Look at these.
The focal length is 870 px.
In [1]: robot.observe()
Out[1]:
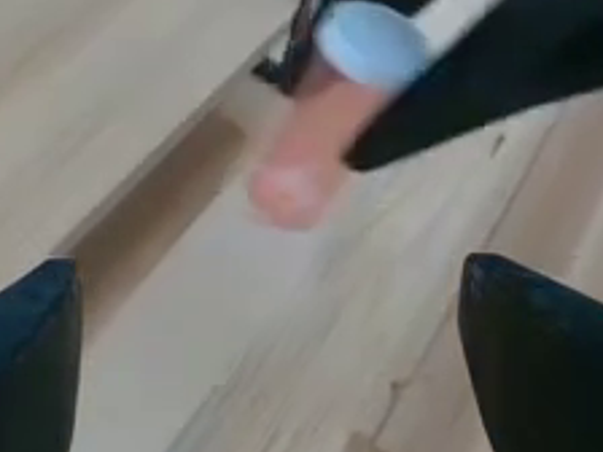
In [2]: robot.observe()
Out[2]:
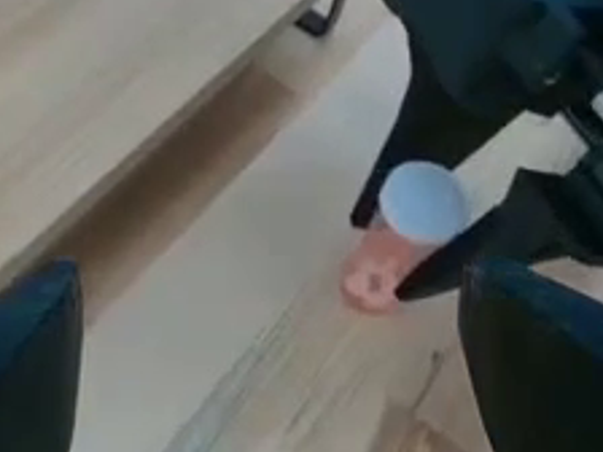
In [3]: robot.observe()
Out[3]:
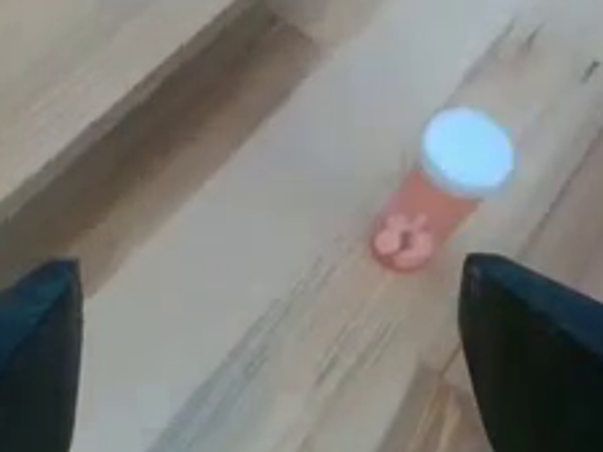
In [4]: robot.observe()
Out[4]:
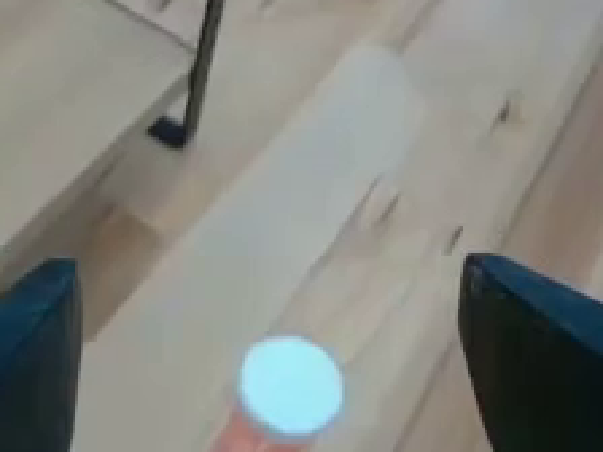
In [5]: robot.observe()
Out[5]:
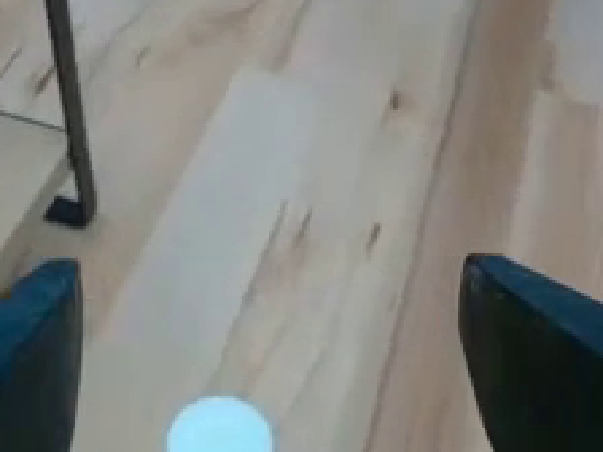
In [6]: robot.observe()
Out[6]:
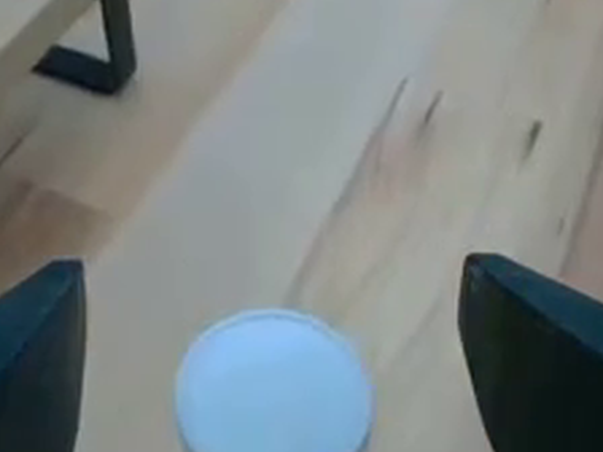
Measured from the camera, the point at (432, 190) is 223 mm away.
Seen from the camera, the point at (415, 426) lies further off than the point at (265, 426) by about 68 mm.
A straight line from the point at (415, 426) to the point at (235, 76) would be 111 mm long.
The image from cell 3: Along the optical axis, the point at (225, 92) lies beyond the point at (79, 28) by 59 mm.
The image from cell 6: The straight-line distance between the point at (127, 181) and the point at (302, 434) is 118 mm.
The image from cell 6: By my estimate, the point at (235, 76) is 245 mm from the camera.
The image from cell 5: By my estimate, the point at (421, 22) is 431 mm from the camera.
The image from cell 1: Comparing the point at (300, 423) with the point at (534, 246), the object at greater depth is the point at (534, 246).
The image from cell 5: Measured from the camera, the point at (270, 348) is 311 mm away.
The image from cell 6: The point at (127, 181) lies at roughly 219 mm from the camera.
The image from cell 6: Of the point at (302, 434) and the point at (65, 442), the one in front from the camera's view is the point at (65, 442).
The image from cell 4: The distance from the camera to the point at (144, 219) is 316 mm.
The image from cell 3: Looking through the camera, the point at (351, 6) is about 357 mm away.
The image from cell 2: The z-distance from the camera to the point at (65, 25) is 291 mm.
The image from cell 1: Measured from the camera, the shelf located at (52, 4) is 326 mm away.
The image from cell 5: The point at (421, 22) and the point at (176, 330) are 208 mm apart.
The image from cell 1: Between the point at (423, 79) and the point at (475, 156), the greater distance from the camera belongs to the point at (475, 156).
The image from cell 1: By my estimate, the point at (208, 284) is 331 mm from the camera.
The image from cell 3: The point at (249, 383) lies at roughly 270 mm from the camera.
